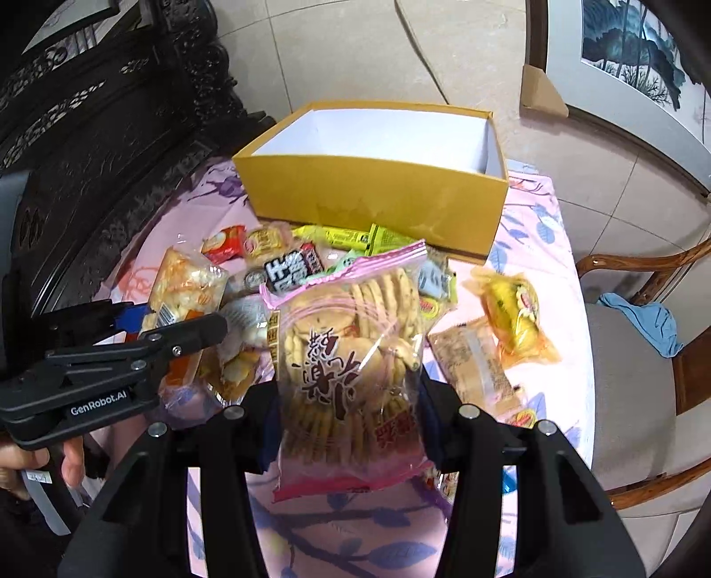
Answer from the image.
Operator: Would the spot at pixel x=437, y=417 be more than 170 mm from the camera in this shot? Return a boolean.
Robot: False
Operator: Would the spot at pixel x=259, y=334 be more than 90 mm from the camera in this shot? Return a boolean.
Robot: True
Operator: Would the spot at pixel x=300, y=169 be more than 500 mm from the camera in this shot? Return a boolean.
Robot: False
Operator: Would the spot at pixel x=156, y=135 be more than 900 mm from the camera in this shot? Return a boolean.
Robot: False
Operator: Would the spot at pixel x=346, y=159 be more than 600 mm from the camera in this shot? Return a boolean.
Robot: False
